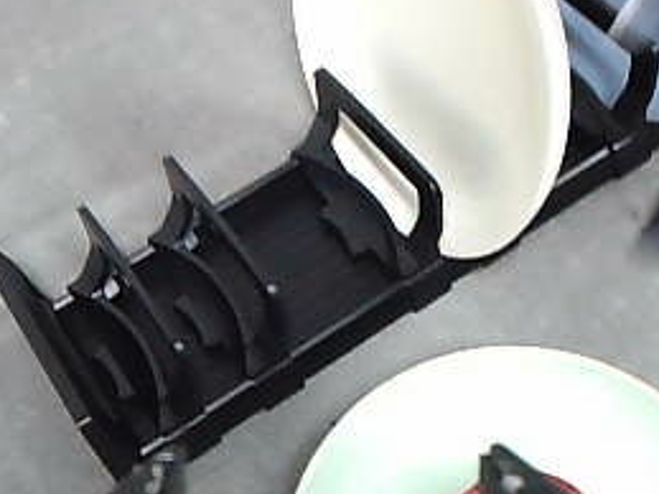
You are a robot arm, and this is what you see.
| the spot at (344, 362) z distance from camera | 0.59 meters |
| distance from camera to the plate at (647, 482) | 0.52 meters |
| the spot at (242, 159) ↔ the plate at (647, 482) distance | 0.29 meters |
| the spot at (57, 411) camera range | 0.59 meters |
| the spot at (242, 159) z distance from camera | 0.67 meters |
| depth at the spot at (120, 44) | 0.74 meters |
